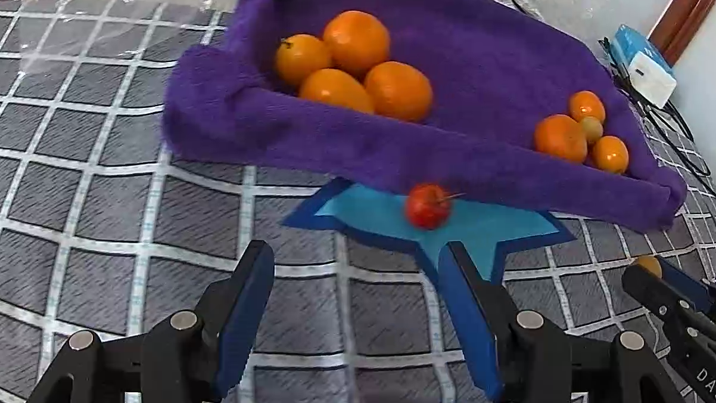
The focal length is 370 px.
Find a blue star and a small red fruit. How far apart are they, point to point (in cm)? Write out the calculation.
Blue star: pixel (374, 213), depth ~ 17.6 cm
Small red fruit: pixel (426, 205), depth ~ 16.8 cm
Gap in the image plane ~ 2.4 cm
Depth gap = 17.6 - 16.8 = 0.8 cm
Total distance = sqrt(gap in the image plane**2 + depth gap**2) = sqrt(2.4**2 + 0.8**2) = 2.5 cm
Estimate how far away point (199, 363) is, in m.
0.062
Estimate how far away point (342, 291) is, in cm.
14.4
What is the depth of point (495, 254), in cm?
18.1
